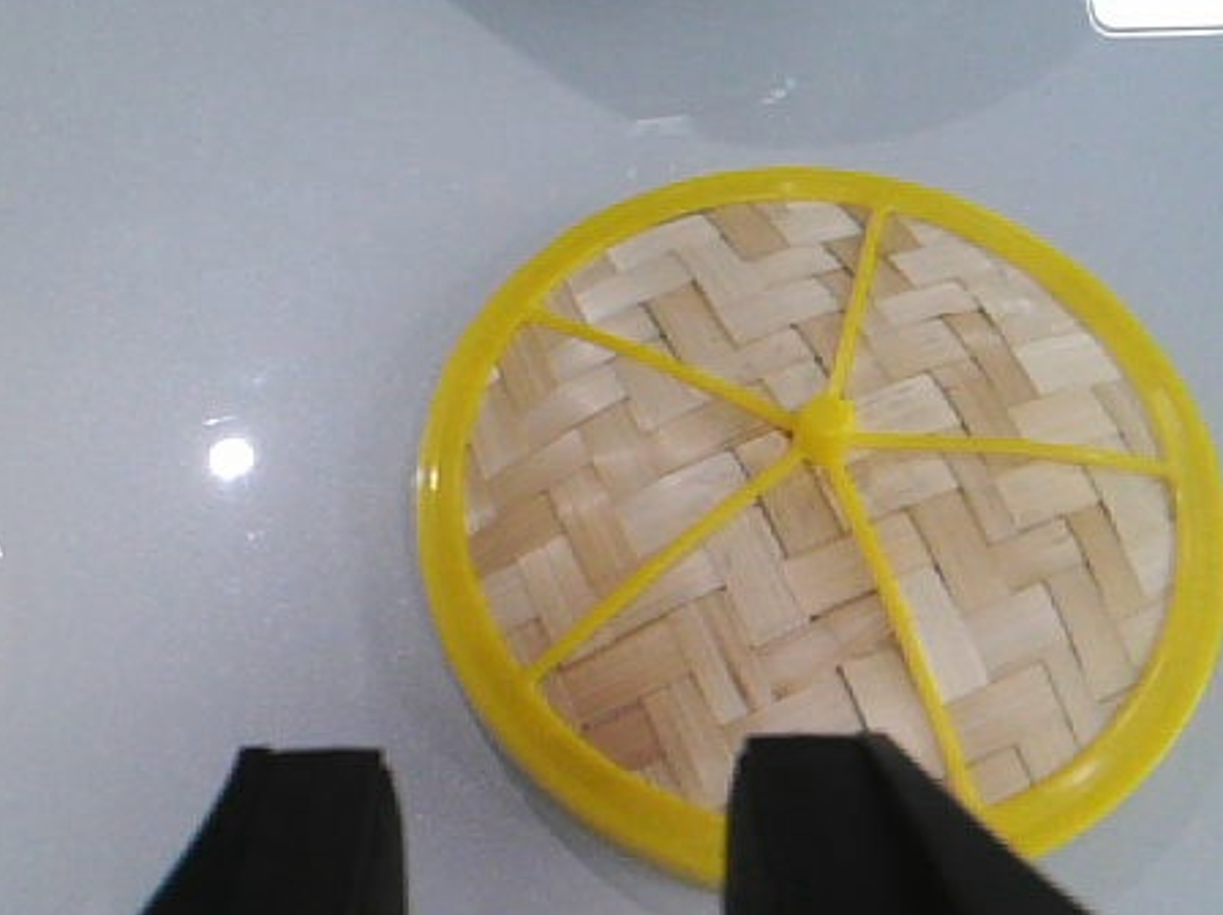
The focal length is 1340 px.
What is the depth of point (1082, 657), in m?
0.341
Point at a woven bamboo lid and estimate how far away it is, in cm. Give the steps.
Position in the image: (802, 453)
Endpoints: (424, 552), (1222, 485)
Size in the image = sqrt((1222 - 424)^2 + (552 - 485)^2) = 801 px
Actual size: about 21.9 cm
Distance = focal length * actual size / size in the image = 1340 * 21.9 / 801 = 36.6 cm
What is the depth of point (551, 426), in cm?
37.6
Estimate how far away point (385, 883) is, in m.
0.101
